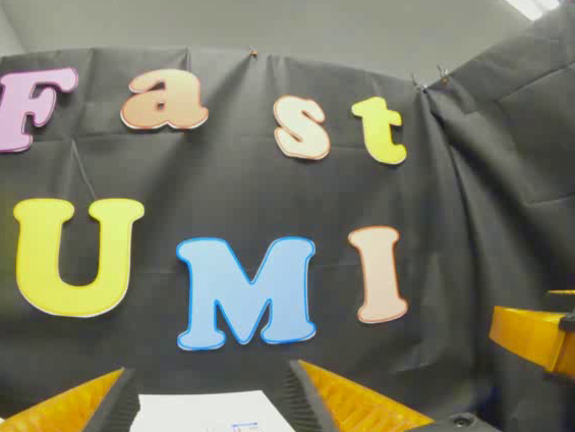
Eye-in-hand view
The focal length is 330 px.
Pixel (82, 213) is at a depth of 705 millimeters.
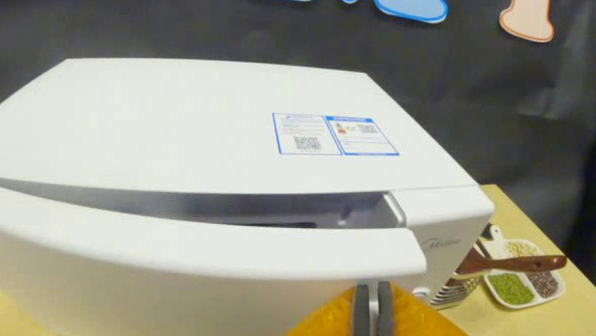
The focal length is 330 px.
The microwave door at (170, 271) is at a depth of 127 millimeters.
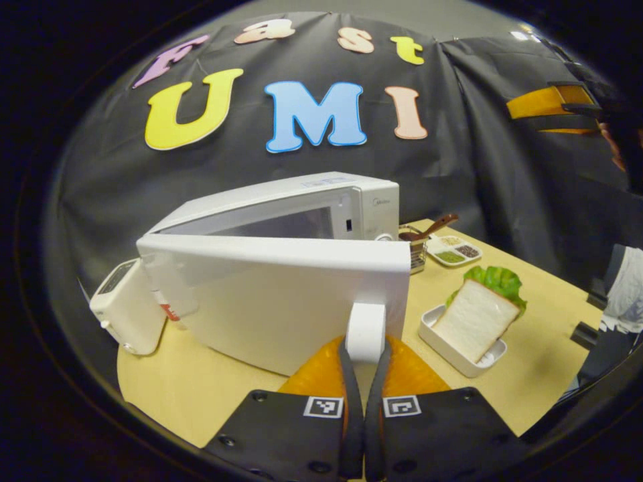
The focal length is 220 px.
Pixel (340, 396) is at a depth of 68 millimeters.
